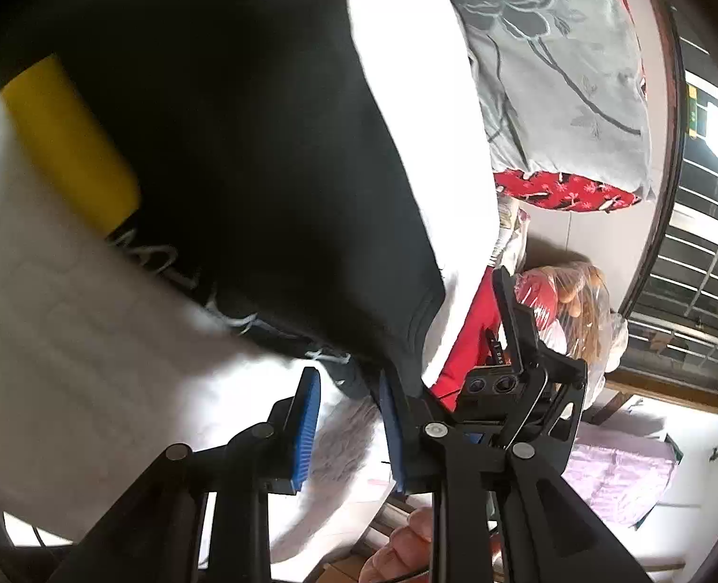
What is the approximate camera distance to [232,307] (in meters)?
0.10

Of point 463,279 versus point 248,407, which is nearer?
point 248,407

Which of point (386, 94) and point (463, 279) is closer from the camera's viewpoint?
point (386, 94)

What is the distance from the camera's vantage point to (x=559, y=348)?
0.64 m

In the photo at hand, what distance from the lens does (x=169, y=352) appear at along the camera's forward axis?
83 millimetres

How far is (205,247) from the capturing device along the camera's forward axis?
3.30 inches

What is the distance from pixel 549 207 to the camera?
457mm

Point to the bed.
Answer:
(81, 349)

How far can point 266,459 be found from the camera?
66 millimetres

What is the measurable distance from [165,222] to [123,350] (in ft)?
0.14

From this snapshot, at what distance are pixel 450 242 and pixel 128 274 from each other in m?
0.24

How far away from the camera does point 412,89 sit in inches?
6.43

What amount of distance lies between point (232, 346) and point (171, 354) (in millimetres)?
26

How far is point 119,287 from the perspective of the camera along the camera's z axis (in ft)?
0.22

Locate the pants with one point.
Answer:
[251,170]

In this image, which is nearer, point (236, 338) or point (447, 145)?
point (236, 338)

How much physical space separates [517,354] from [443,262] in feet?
0.44

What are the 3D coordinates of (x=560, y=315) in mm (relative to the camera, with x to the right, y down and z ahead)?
(547, 60, 651)

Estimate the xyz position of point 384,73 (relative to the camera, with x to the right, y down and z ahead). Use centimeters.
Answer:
(1.6, -12.9, 13.7)
